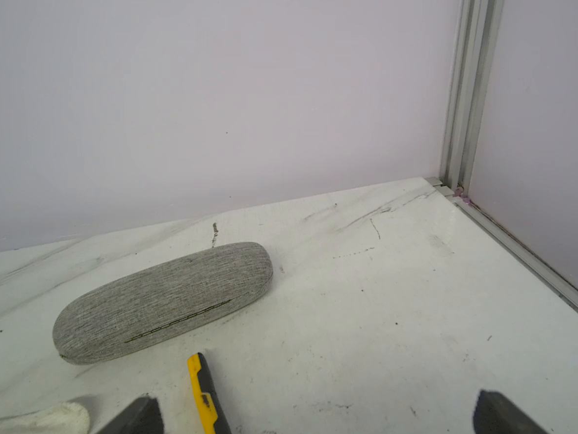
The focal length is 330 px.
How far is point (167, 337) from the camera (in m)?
0.25
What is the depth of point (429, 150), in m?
0.46
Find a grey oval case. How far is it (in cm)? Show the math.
Position in the image: (177, 295)
Edge pixels: (149, 268), (175, 335)
Span in the image = sqrt((175 - 149)**2 + (335 - 268)**2) = 72 px
True span ~ 5.5 cm
Depth = focal length * true span / span in the image = 330 * 5.5 / 72 = 25.2 cm
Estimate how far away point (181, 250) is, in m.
0.34
